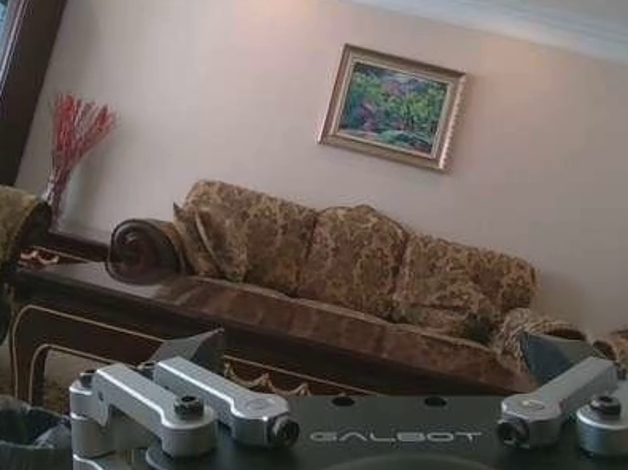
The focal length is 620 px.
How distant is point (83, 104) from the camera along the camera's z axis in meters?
3.931

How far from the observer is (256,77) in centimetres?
391.3

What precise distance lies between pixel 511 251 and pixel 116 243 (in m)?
2.288

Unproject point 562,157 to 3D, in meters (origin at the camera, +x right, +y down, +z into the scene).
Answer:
(1.546, -0.482, 3.790)

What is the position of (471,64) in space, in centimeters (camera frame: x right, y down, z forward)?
(99.4, -108.1, 383.8)

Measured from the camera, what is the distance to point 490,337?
10.977ft

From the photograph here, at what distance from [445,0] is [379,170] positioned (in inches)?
46.19

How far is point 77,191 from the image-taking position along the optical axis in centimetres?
395.2

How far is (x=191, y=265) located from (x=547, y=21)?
266.5cm

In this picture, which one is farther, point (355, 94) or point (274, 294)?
point (355, 94)

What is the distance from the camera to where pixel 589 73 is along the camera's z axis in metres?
3.796

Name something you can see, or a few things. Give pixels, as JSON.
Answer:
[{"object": "table", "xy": [242, 307]}]

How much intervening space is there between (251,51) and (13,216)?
198.1 centimetres

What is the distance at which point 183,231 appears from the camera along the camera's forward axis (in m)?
3.133

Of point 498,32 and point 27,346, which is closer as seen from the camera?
point 27,346

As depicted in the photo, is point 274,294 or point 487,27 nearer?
point 274,294

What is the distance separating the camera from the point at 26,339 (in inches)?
71.01

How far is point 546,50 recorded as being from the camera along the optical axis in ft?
12.513
